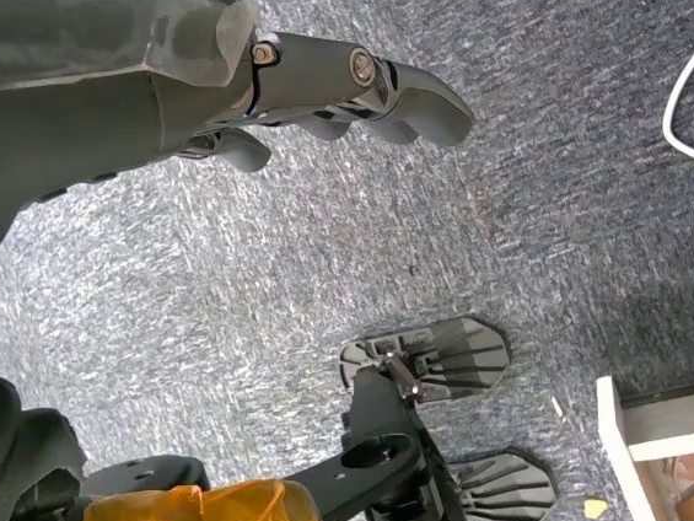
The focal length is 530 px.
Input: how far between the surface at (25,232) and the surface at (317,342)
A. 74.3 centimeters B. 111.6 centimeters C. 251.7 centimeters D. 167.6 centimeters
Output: A
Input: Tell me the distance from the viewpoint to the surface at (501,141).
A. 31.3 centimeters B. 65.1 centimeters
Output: B
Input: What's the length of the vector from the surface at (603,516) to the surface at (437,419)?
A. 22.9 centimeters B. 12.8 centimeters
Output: A
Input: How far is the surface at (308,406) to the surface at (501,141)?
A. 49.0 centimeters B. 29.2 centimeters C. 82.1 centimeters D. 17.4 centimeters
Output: A
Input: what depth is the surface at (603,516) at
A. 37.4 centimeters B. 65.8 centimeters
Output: B
